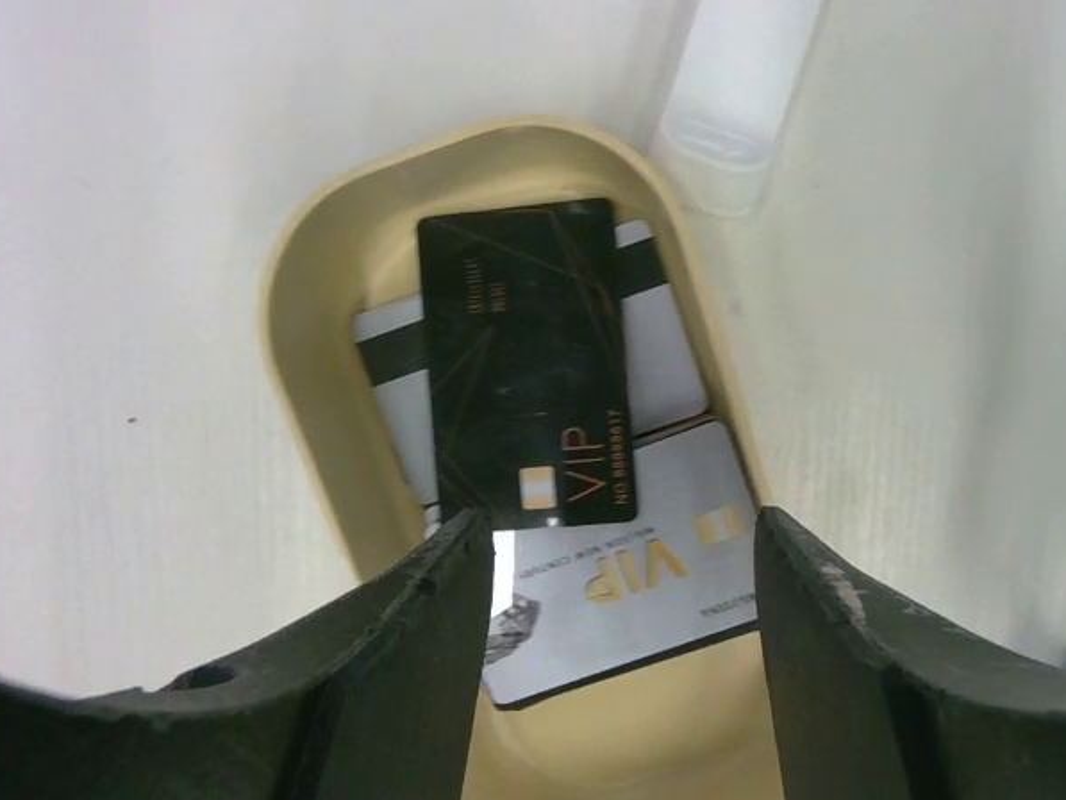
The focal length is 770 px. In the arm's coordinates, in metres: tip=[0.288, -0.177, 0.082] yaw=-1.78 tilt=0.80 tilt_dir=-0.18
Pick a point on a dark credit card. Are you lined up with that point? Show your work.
Dark credit card: pixel (516, 263)
Going straight down, the gripper lands at: (629, 490)
Offset right in the picture: about -0.027 m
Offset up in the picture: about 0.057 m
Picture right, in the arm's axes = (cos(yaw), sin(yaw)) = (cos(-1.78), sin(-1.78)) = (-0.208, -0.978)
Picture up, in the arm's axes = (-sin(yaw), cos(yaw)) = (0.978, -0.208)
Move = offset right * picture right + offset up * picture up = -0.027 * (-0.208, -0.978) + 0.057 * (0.978, -0.208) = (0.061, 0.015) m
Goal = tip + move = (0.288, -0.177) + (0.061, 0.015) = (0.349, -0.162) m
Distance to move = sqrt(0.061^2 + 0.015^2) = 0.063 m
Lined up (within 0.02 m)? 0.063 >= 0.02, so no
